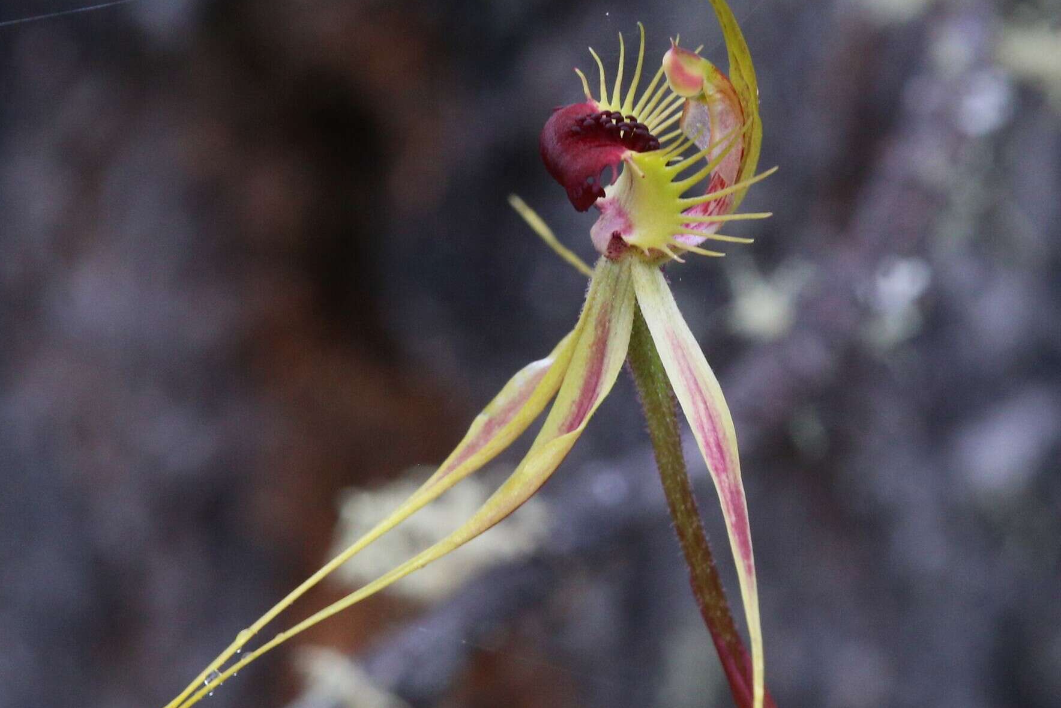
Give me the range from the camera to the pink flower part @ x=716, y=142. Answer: About 10.8 cm
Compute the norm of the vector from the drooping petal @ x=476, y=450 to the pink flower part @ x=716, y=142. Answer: About 2.4 cm
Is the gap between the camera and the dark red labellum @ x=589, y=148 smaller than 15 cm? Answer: Yes
